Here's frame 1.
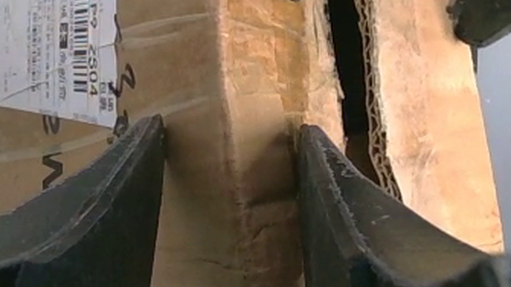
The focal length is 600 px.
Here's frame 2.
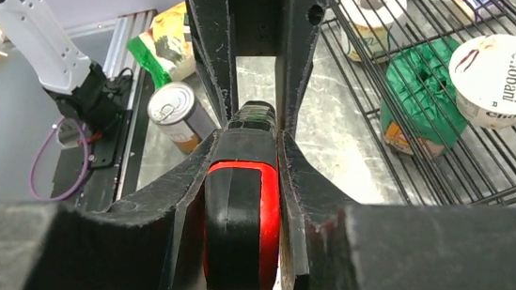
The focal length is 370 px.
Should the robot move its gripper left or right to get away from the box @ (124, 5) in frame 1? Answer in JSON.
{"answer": "right"}
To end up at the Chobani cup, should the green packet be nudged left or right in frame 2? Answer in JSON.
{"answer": "right"}
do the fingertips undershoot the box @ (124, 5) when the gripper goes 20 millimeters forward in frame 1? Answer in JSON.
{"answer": true}
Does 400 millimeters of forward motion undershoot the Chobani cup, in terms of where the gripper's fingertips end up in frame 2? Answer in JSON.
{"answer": false}
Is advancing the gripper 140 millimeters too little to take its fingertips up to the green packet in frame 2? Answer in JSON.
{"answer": true}
